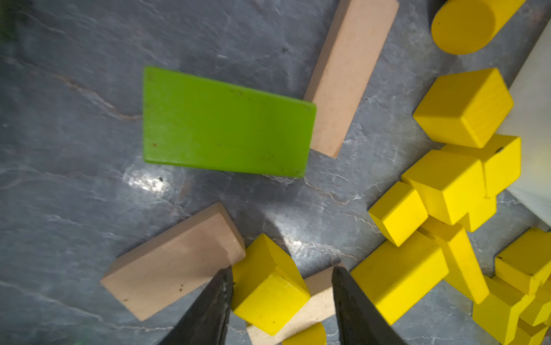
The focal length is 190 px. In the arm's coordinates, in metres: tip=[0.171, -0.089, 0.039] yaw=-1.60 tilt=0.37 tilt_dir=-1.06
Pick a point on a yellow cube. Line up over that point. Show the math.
Yellow cube: at (268, 286)
Where the gripper would land: (277, 279)
Gap right in the image ≈ -0.006 m
Gap up in the image ≈ 0.001 m
Image right, in the arm's axes = (cos(yaw), sin(yaw)) = (cos(-1.60), sin(-1.60)) = (-0.029, -1.000)
Image up, in the arm's axes = (-sin(yaw), cos(yaw)) = (1.000, -0.029)
Move = gap right × image right + gap up × image up = -0.006 × (-0.029, -1.000) + 0.001 × (1.000, -0.029) = (0.001, 0.006) m
New position = tip + move = (0.171, -0.089) + (0.001, 0.006) = (0.172, -0.083) m
Length of the move = √(0.001² + 0.006²) = 0.006 m
Lined up before the move (within 0.02 m)? 0.006 < 0.02, so yes
